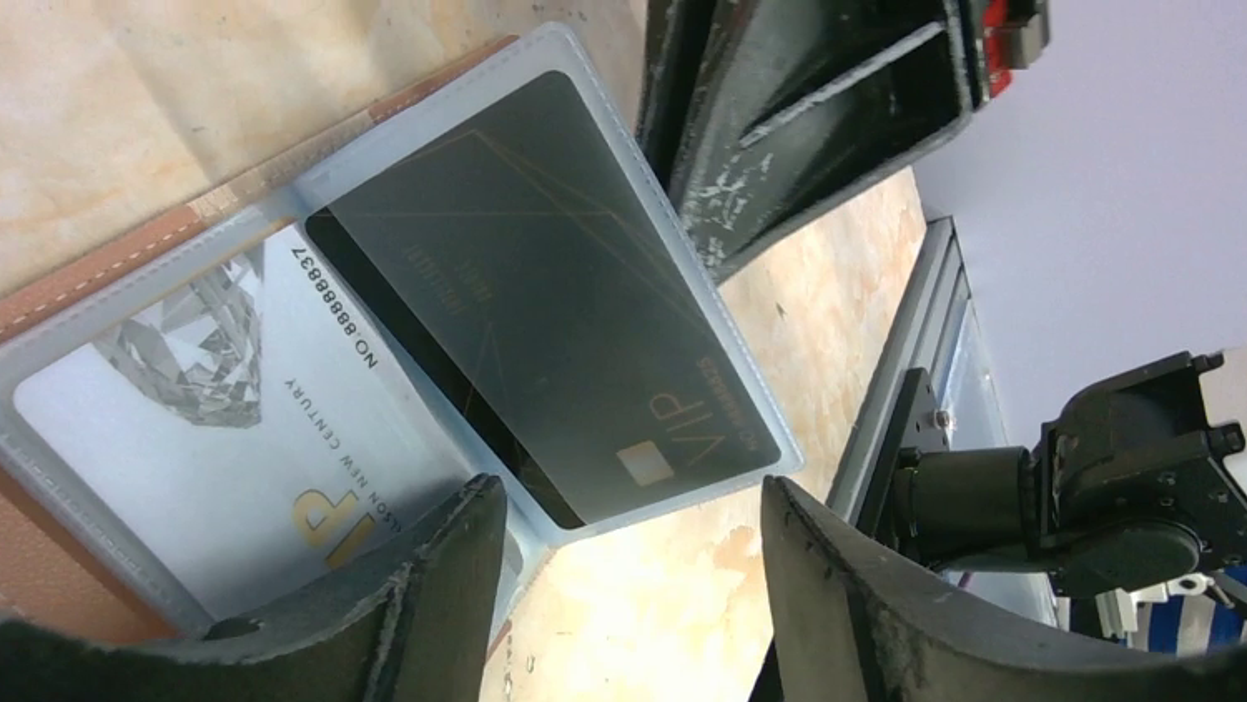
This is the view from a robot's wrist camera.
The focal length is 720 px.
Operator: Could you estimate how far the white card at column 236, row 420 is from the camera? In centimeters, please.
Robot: Maybe 10.9 cm.
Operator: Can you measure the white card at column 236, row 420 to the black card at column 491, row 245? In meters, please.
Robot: roughly 0.048 m
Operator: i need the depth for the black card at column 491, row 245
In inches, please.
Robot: Roughly 4.8 in.
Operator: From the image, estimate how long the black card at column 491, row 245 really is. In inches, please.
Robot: Best guess, 3.2 in.
